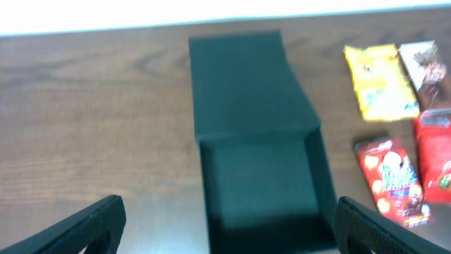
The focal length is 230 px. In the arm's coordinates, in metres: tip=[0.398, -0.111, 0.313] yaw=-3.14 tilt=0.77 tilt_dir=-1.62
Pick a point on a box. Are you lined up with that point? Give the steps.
Box: at (271, 200)
Going straight down, the gripper lands at: (215, 203)
Gap right in the image: about 0.099 m
Gap up in the image: about 0.006 m
Image right, in the arm's axes = (cos(yaw), sin(yaw)) = (cos(-3.14), sin(-3.14)) = (-1.000, -0.002)
Image up, in the arm's axes = (-sin(yaw), cos(yaw)) = (0.002, -1.000)
Move = gap right * image right + gap up * image up = 0.099 * (-1.000, -0.002) + 0.006 * (0.002, -1.000) = (-0.099, -0.006) m
Target = tip + move = (0.398, -0.111) + (-0.099, -0.006) = (0.299, -0.117) m
Length of the move = sqrt((-0.099)^2 + (-0.006)^2) = 0.099 m
Lined up (within 0.02 m)? 0.099 >= 0.02, so no
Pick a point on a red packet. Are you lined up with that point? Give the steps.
Red packet: at (387, 168)
Going straight down, the gripper lands at: (215, 203)
Gap right in the image: about 0.289 m
Gap up in the image: about 0.058 m
Image right, in the arm's axes = (cos(yaw), sin(yaw)) = (cos(-3.14), sin(-3.14)) = (-1.000, -0.002)
Image up, in the arm's axes = (-sin(yaw), cos(yaw)) = (0.002, -1.000)
Move = gap right * image right + gap up * image up = 0.289 * (-1.000, -0.002) + 0.058 * (0.002, -1.000) = (-0.289, -0.059) m
Target = tip + move = (0.398, -0.111) + (-0.289, -0.059) = (0.109, -0.170) m
Length of the move = sqrt((-0.289)^2 + (-0.059)^2) = 0.295 m
Lined up (within 0.02 m)? 0.295 >= 0.02, so no
